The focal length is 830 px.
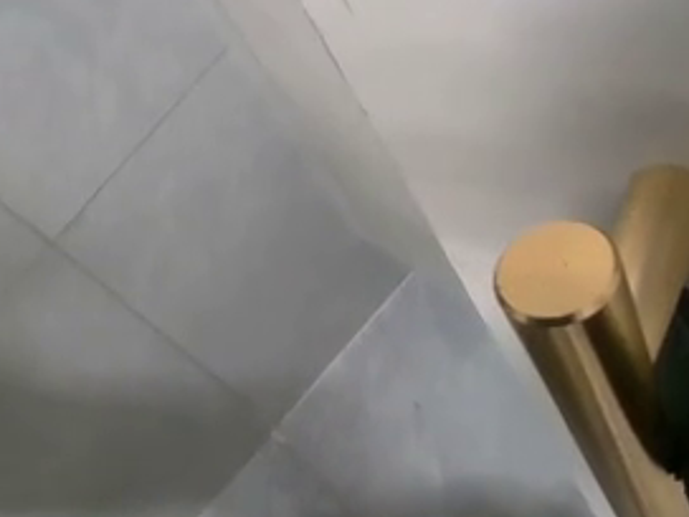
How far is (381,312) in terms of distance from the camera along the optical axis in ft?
2.829

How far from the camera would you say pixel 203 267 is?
75.1cm

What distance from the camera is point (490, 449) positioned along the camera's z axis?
2.762ft

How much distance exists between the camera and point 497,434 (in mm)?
848

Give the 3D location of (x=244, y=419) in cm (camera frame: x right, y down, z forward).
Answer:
(-10.2, 16.4, 83.3)

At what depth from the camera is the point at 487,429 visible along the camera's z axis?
2.799ft

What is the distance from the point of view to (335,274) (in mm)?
818

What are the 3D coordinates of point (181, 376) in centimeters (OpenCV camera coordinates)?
(-15.5, 11.2, 77.3)

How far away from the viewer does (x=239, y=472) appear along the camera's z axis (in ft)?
2.837

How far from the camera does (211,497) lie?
2.827 feet

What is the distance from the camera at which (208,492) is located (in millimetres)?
857
